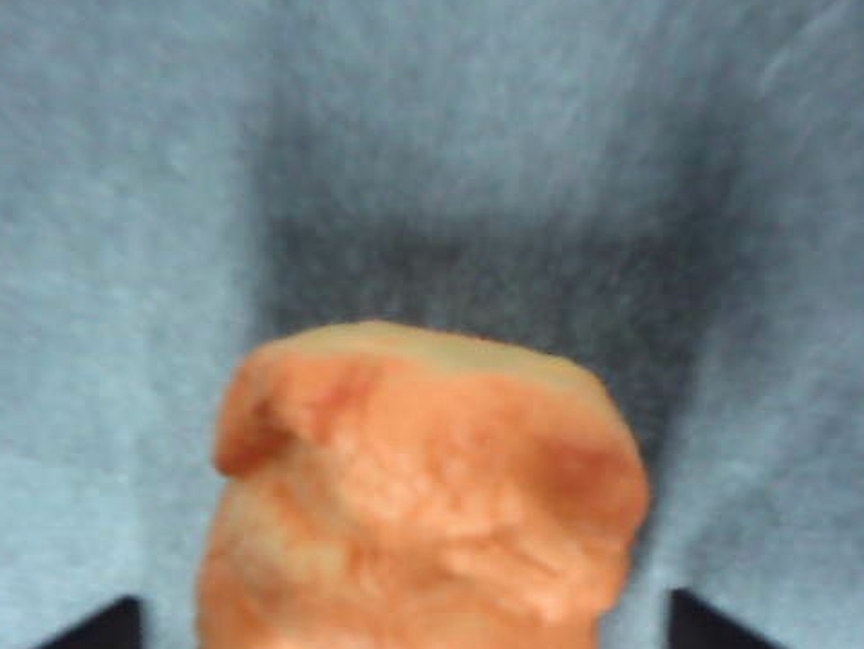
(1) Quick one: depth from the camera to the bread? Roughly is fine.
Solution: 3 inches.
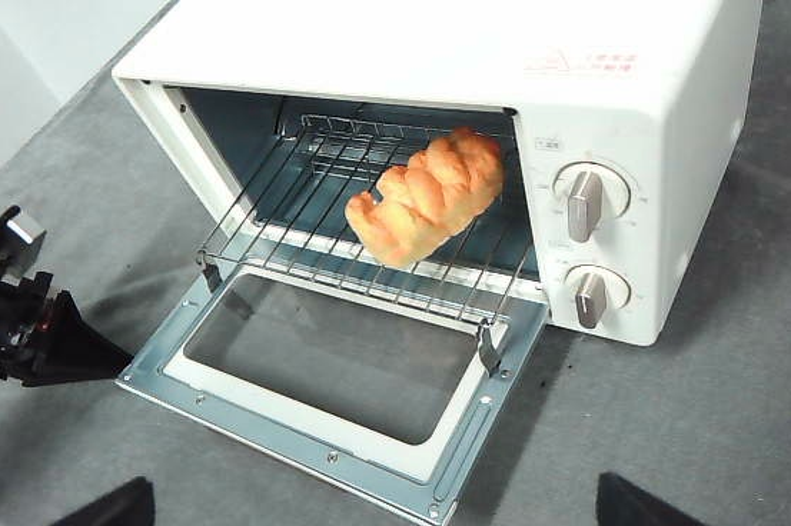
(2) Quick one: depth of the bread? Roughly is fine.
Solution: 16 inches.
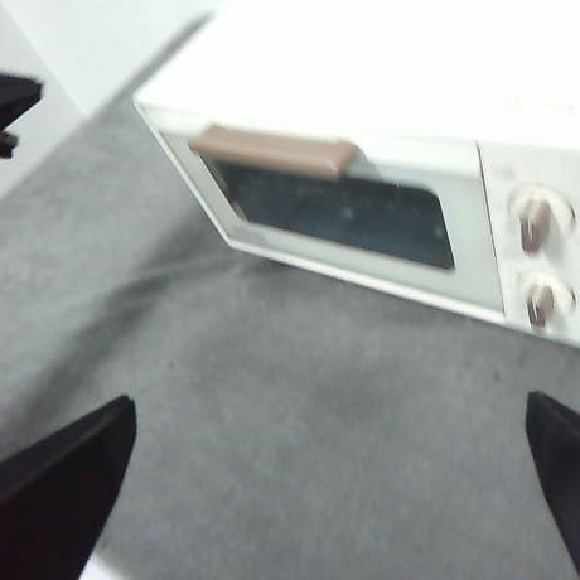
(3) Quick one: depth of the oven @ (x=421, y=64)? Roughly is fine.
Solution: 14 inches.
